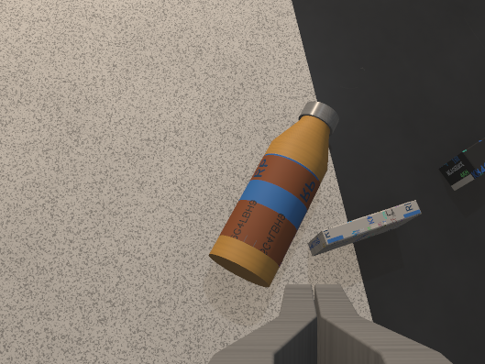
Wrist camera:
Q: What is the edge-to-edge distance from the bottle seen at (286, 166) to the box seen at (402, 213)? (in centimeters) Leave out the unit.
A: 1.3
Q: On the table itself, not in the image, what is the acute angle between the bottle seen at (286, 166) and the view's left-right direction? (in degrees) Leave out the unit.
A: 62
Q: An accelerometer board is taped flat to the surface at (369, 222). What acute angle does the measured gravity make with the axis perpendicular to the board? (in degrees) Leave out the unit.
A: 0
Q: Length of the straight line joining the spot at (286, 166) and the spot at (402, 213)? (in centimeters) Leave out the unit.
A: 9.0
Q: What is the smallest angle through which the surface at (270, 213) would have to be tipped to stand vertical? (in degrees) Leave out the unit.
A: 89
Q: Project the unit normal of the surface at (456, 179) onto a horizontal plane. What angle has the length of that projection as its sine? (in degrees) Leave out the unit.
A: 90
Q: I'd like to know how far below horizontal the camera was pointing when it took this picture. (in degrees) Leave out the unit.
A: 72
